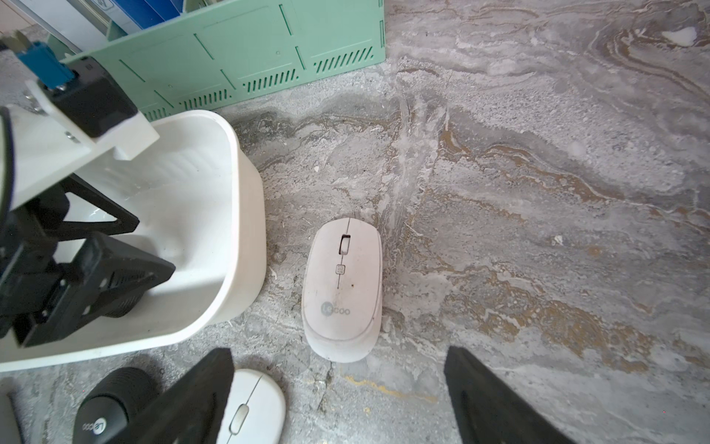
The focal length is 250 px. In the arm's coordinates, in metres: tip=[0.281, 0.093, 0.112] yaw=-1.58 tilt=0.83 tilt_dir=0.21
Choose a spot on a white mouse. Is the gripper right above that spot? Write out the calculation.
White mouse: pixel (341, 299)
Spot straight below the gripper: (370, 340)
Offset right in the picture: about -0.017 m
Offset up in the picture: about 0.024 m
Picture right, in the arm's axes = (cos(yaw), sin(yaw)) = (cos(-1.58), sin(-1.58)) = (-0.009, -1.000)
Picture up, in the arm's axes = (-sin(yaw), cos(yaw)) = (1.000, -0.009)
Move = offset right * picture right + offset up * picture up = -0.017 * (-0.009, -1.000) + 0.024 * (1.000, -0.009) = (0.024, 0.017) m
Goal = tip + move = (0.281, 0.093) + (0.024, 0.017) = (0.305, 0.110) m
Length of the move = sqrt(0.024^2 + 0.017^2) = 0.029 m
Lined up (within 0.02 m)? 0.029 >= 0.02, so no
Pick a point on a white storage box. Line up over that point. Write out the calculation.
White storage box: pixel (190, 188)
Spot straight below the gripper: (370, 340)
Offset right in the picture: about -0.190 m
Offset up in the picture: about 0.132 m
Picture right, in the arm's axes = (cos(yaw), sin(yaw)) = (cos(-1.58), sin(-1.58)) = (-0.009, -1.000)
Picture up, in the arm's axes = (-sin(yaw), cos(yaw)) = (1.000, -0.009)
Move = offset right * picture right + offset up * picture up = -0.190 * (-0.009, -1.000) + 0.132 * (1.000, -0.009) = (0.134, 0.189) m
Goal = tip + move = (0.281, 0.093) + (0.134, 0.189) = (0.415, 0.282) m
Length of the move = sqrt(0.134^2 + 0.189^2) = 0.232 m
Lined up before moving (within 0.02 m)? 0.232 >= 0.02, so no
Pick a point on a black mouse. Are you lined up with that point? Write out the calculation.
Black mouse: pixel (127, 390)
Spot straight below the gripper: (370, 340)
Offset right in the picture: about -0.193 m
Offset up in the picture: about -0.040 m
Picture right, in the arm's axes = (cos(yaw), sin(yaw)) = (cos(-1.58), sin(-1.58)) = (-0.009, -1.000)
Picture up, in the arm's axes = (-sin(yaw), cos(yaw)) = (1.000, -0.009)
Move = offset right * picture right + offset up * picture up = -0.193 * (-0.009, -1.000) + (-0.040) * (1.000, -0.009) = (-0.038, 0.193) m
Goal = tip + move = (0.281, 0.093) + (-0.038, 0.193) = (0.243, 0.286) m
Length of the move = sqrt((-0.038)^2 + 0.193^2) = 0.197 m
Lined up (within 0.02 m)? 0.197 >= 0.02, so no
